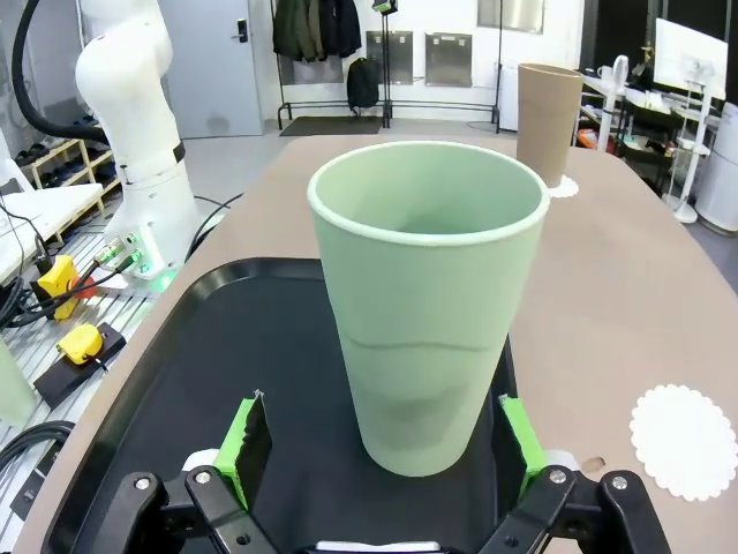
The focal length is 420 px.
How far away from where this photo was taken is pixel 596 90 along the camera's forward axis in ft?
7.972

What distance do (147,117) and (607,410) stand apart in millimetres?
618

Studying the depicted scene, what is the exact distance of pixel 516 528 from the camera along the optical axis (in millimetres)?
73

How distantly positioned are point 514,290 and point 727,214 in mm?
3053

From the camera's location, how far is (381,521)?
0.648 feet

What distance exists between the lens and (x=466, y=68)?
3.431m

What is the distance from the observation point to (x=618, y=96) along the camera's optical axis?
215.2cm

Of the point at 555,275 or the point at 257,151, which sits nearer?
the point at 555,275

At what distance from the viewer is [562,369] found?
0.902 feet

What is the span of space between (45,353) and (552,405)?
661 mm

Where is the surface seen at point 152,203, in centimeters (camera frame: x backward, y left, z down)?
(-56.3, 32.8, -13.0)

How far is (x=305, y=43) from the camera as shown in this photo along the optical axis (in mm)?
3144

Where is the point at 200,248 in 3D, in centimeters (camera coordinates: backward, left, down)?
(-42.2, 18.3, -4.4)

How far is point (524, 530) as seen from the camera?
0.072 meters

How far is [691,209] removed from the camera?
2.262m

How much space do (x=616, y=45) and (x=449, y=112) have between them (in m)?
1.893

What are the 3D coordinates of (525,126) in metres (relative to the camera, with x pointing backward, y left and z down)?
(-0.483, -0.199, -0.210)

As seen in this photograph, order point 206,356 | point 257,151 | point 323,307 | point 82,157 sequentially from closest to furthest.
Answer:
point 206,356 → point 323,307 → point 82,157 → point 257,151

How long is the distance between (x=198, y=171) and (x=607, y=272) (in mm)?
3230

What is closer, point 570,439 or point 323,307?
point 570,439

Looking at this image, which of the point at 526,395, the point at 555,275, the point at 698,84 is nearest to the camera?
the point at 526,395

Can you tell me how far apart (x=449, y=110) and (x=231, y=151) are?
2.062 meters

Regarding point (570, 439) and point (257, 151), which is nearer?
point (570, 439)
